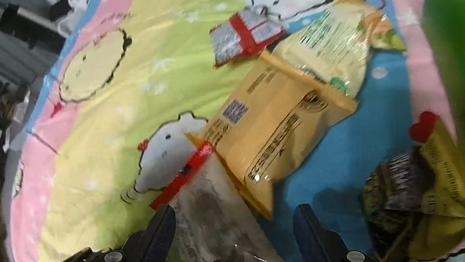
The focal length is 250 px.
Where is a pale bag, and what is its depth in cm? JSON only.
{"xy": [338, 42], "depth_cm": 14.5}
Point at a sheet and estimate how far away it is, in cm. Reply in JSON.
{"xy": [117, 151], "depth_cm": 22.8}
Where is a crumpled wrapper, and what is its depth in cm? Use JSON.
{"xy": [423, 191], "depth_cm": 8.2}
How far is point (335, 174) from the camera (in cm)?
14.3
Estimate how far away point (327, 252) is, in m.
0.079
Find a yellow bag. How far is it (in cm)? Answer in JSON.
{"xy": [278, 127], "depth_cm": 13.7}
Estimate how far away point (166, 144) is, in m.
0.205
